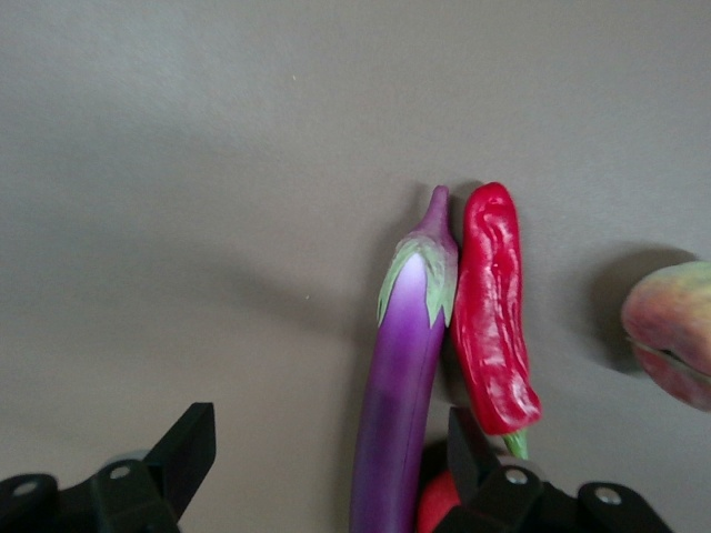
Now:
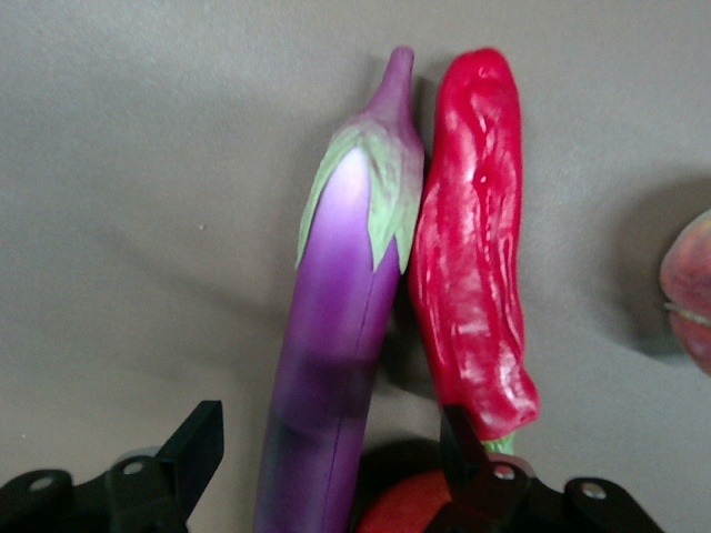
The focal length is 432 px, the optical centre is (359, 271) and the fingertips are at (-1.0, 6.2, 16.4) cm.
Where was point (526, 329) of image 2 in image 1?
[529, 359]
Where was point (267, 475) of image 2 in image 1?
[359, 473]
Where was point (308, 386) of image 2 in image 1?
[388, 404]
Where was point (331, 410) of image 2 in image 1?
[404, 422]
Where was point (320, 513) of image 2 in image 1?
[397, 496]
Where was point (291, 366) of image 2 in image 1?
[376, 391]
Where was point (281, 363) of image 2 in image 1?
[369, 387]
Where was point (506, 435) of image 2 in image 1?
[519, 429]
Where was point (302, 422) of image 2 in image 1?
[384, 430]
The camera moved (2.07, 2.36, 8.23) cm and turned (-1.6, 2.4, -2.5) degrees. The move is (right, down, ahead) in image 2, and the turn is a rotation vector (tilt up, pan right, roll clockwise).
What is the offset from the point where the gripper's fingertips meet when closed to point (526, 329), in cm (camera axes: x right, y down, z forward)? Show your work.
Match in image 1: (529, 359)
Lens distortion: small, but the shift is too small to rely on once the turn is undone
Depth: about 17.6 cm
Right of the camera = (x - centre x) * depth / focal length = (526 - 359) * 17.6 / 432 = 6.8 cm
Down from the camera = (y - centre y) * depth / focal length = (329 - 271) * 17.6 / 432 = 2.4 cm
From the fingertips = (right, down, depth) - fingertips = (6.8, 2.4, 17.6) - (-1.0, 6.2, 16.4) = (7.8, -3.8, 1.2) cm
Between the fingers? no
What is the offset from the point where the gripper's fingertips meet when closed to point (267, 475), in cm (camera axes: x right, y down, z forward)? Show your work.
Match in image 1: (359, 473)
Lens distortion: small
Without the rotation = (359, 473) rotated by (1.6, -2.4, 2.5) degrees = (333, 458)
Disparity in x = 333 - 267 = 66 px
Pixels from centre = 333 - 359 = -26 px
Depth = (focal length * move right - pixels from centre * move ahead) / disparity = (432 * 2.07 - (-26) * 8.23) / 66 = (894.24 - (-213.98)) / 66 = 1108.22 / 66 = 16.8 cm
Right of the camera = (x - centre x) * depth / focal length = (267 - 359) * 16.8 / 432 = -3.6 cm
Down from the camera = (y - centre y) * depth / focal length = (475 - 271) * 16.8 / 432 = 7.9 cm
From the fingertips = (right, down, depth) - fingertips = (-3.6, 7.9, 16.8) - (-1.0, 6.2, 16.4) = (-2.6, 1.7, 0.4) cm
Between the fingers? maybe
